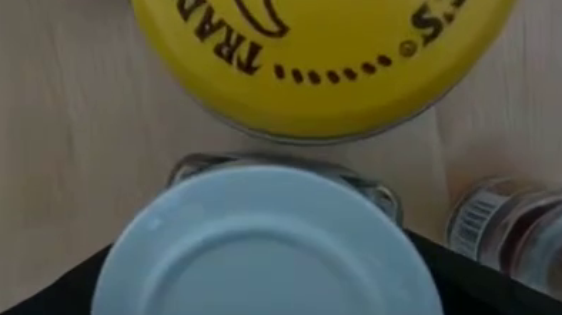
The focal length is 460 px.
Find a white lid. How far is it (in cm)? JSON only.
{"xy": [268, 314], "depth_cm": 5.7}
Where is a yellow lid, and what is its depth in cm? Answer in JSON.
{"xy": [321, 6], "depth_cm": 5.3}
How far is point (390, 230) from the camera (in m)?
0.057
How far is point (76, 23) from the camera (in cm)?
17.1
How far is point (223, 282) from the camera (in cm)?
5.7
